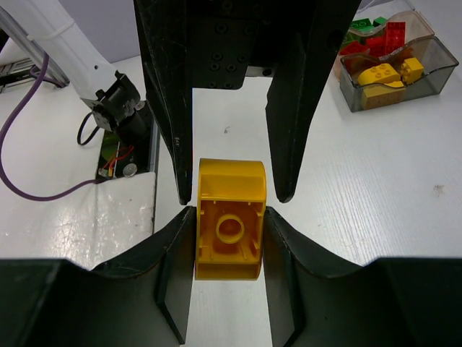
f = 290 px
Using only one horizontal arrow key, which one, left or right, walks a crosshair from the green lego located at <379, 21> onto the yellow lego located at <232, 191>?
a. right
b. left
b

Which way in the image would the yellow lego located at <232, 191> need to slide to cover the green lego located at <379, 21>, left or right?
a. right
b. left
a

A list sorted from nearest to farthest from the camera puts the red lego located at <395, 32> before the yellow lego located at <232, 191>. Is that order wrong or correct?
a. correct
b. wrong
b

